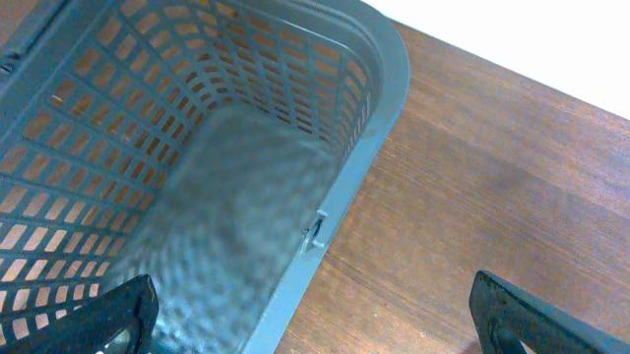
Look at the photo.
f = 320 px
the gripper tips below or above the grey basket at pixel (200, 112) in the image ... below
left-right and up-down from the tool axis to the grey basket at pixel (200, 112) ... left 6.9 in / down 2.0 in
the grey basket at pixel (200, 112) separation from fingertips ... 17.4 in
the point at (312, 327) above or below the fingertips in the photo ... below
